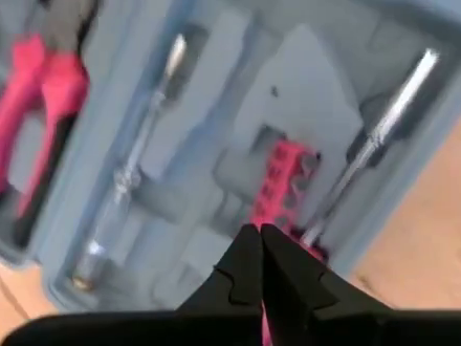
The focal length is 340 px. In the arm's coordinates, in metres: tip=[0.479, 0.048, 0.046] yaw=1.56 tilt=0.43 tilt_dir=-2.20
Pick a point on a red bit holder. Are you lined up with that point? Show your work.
Red bit holder: pixel (293, 158)
Where the gripper would land: (292, 219)
Error right in the picture ≈ 0.001 m
Error up in the picture ≈ 0.028 m
Picture right, in the arm's axes = (cos(yaw), sin(yaw)) = (cos(1.56), sin(1.56)) = (0.011, 1.000)
Picture up, in the arm's axes = (-sin(yaw), cos(yaw)) = (-1.000, 0.011)
Move = error right × picture right + error up × picture up = 0.001 × (0.011, 1.000) + 0.028 × (-1.000, 0.011) = (-0.028, 0.001) m
New position = tip + move = (0.479, 0.048) + (-0.028, 0.001) = (0.451, 0.049) m
Distance to move = √((-0.028)² + 0.001²) = 0.028 m
Lined up (within 0.02 m)? 0.028 ≥ 0.02, so no
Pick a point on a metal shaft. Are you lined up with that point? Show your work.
Metal shaft: pixel (403, 99)
Where the gripper would land: (292, 219)
Error right in the picture ≈ 0.043 m
Error up in the picture ≈ 0.052 m
Picture right, in the arm's axes = (cos(yaw), sin(yaw)) = (cos(1.56), sin(1.56)) = (0.011, 1.000)
Picture up, in the arm's axes = (-sin(yaw), cos(yaw)) = (-1.000, 0.011)
Move = error right × picture right + error up × picture up = 0.043 × (0.011, 1.000) + 0.052 × (-1.000, 0.011) = (-0.052, 0.044) m
New position = tip + move = (0.479, 0.048) + (-0.052, 0.044) = (0.427, 0.092) m
Distance to move = √((-0.052)² + 0.044²) = 0.068 m
Lined up (within 0.02 m)? 0.068 ≥ 0.02, so no
